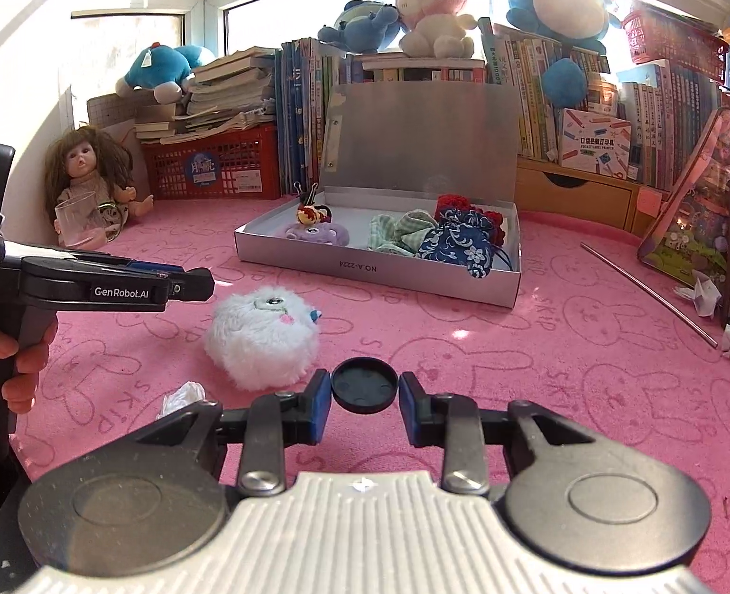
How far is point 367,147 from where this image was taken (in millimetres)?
536

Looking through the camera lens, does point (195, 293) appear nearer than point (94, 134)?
Yes

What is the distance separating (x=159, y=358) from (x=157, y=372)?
0.017m

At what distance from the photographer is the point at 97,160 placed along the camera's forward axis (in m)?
0.485

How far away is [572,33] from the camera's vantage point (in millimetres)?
395

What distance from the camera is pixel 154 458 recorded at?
5.5cm

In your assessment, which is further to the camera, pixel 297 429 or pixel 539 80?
pixel 539 80

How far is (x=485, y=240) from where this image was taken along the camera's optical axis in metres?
0.320

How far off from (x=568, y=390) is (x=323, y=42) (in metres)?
0.642

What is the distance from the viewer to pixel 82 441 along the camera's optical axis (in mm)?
165

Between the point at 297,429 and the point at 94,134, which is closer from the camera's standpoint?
the point at 297,429

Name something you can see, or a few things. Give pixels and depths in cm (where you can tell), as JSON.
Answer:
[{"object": "pink case", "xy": [695, 214]}, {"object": "crumpled tissue", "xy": [180, 397]}, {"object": "black cap", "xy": [365, 384]}, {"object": "metal rod", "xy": [647, 288], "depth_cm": 31.0}, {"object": "white fluffy plush", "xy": [261, 343], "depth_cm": 20.2}, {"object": "doll", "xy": [90, 174], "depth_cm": 48.1}]

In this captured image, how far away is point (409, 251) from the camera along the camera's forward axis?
1.085 ft

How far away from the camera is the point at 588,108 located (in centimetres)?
42.3

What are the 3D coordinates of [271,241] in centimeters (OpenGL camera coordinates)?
(-9.7, 5.7, -35.4)

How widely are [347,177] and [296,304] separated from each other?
1.236ft

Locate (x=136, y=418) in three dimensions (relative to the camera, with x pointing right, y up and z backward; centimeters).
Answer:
(-15.1, -8.1, -18.9)

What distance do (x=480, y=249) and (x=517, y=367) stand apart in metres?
0.125
